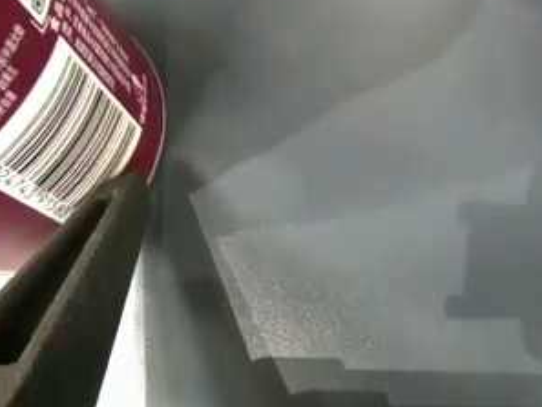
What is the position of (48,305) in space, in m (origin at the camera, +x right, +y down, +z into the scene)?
(-0.034, 0.016, 0.096)

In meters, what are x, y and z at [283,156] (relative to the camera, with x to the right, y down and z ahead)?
(0.003, -0.010, 0.135)

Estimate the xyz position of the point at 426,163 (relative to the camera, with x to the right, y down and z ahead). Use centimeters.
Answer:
(3.4, -0.9, 12.8)

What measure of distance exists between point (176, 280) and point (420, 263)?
54mm

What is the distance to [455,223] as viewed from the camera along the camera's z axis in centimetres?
12.4

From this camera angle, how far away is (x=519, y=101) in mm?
128

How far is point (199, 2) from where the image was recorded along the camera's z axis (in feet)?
0.488

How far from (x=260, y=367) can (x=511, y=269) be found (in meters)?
0.057

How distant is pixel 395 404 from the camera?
0.402 feet

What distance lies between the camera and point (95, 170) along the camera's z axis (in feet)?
0.405

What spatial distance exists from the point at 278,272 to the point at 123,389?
43 millimetres

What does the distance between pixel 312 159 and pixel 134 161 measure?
0.039 meters

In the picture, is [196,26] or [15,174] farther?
[196,26]

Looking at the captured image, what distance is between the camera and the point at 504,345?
0.119 m

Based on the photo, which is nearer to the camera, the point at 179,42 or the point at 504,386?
the point at 504,386

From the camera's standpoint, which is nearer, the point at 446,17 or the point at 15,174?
the point at 15,174

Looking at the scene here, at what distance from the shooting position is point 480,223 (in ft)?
0.402

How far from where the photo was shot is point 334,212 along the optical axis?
130mm

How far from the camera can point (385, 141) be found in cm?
13.1

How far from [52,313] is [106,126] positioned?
0.044 meters
